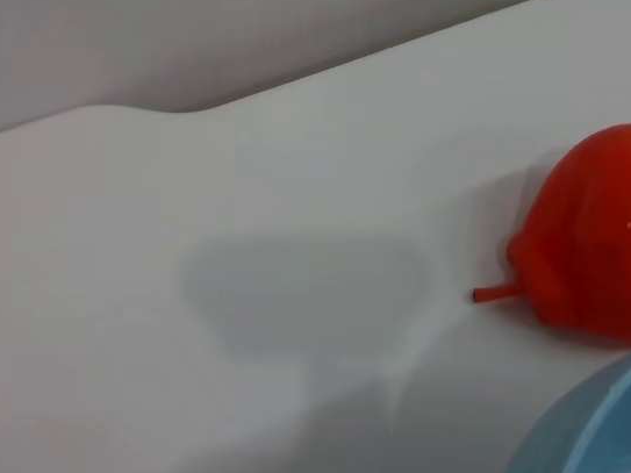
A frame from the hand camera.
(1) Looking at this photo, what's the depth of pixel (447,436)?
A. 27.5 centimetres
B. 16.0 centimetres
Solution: A
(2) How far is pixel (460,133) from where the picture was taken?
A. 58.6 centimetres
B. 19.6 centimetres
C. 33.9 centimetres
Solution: C
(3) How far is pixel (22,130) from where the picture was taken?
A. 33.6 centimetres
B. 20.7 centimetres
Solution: A
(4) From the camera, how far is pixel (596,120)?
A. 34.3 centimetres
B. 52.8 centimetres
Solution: A
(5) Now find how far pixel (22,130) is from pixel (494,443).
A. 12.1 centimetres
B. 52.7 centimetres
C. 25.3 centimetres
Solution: C
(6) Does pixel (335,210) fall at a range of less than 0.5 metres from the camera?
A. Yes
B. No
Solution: A
